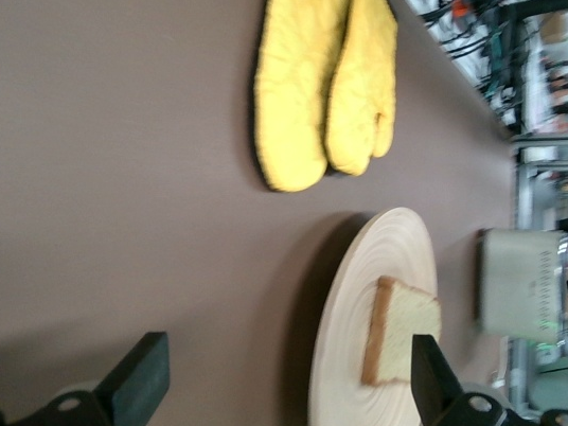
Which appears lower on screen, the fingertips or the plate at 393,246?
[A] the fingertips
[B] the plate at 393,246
A
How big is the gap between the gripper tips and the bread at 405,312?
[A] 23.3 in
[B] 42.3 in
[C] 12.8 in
C
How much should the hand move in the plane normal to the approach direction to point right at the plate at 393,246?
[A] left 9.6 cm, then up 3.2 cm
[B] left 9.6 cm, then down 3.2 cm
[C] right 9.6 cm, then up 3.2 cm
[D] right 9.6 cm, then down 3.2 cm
D
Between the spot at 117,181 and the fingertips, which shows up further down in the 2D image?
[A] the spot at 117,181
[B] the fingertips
B
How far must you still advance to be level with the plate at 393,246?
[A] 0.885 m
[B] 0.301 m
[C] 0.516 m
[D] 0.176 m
B
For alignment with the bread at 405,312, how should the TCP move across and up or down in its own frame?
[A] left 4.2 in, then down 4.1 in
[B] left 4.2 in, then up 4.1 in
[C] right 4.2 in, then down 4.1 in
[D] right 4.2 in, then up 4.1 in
C
